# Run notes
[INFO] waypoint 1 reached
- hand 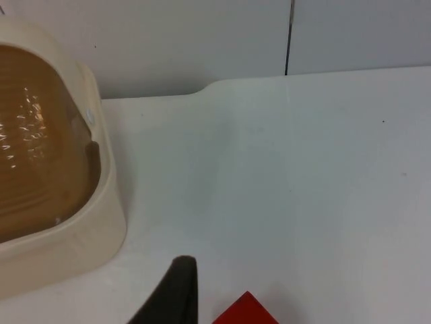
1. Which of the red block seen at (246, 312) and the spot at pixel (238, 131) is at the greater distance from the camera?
spot at pixel (238, 131)
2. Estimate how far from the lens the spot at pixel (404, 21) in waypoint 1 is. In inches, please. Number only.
23.7
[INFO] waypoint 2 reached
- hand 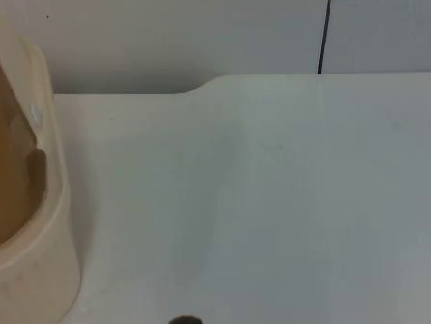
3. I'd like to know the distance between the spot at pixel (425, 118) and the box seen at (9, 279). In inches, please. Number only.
17.9
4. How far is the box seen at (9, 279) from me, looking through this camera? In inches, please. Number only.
15.3
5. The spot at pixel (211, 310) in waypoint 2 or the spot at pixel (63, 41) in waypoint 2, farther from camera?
spot at pixel (63, 41) in waypoint 2
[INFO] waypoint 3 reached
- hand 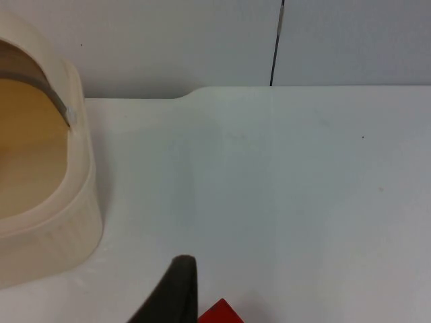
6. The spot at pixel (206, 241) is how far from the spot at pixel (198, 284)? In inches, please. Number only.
2.2
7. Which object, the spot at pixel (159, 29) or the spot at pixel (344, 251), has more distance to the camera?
spot at pixel (159, 29)
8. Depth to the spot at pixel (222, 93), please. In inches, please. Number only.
26.6
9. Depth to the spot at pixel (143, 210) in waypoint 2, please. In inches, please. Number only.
22.4
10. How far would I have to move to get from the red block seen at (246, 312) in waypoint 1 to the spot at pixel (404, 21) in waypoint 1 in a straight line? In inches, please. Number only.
18.7
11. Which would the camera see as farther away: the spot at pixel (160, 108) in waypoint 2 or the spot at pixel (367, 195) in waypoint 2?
spot at pixel (160, 108) in waypoint 2
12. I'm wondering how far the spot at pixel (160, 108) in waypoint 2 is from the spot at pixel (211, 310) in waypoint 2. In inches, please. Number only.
10.0
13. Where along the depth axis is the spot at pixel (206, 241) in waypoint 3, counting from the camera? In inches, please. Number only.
20.1
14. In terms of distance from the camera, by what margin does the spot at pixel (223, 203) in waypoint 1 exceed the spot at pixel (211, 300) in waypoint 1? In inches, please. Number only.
2.9
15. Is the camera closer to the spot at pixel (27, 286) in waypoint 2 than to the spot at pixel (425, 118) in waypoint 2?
Yes.
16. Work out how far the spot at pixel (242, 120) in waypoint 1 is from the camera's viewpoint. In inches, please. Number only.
24.6
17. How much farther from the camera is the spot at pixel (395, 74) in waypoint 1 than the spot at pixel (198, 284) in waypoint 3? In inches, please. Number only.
7.2
